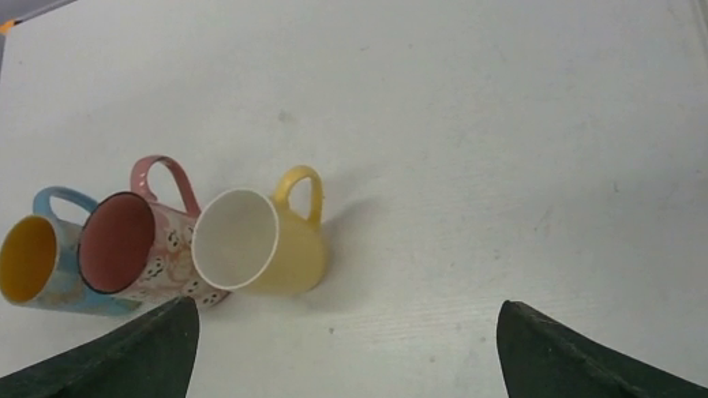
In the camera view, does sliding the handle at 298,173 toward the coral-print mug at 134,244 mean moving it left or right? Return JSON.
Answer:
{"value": "left"}
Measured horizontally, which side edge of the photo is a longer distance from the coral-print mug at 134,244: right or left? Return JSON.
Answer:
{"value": "right"}
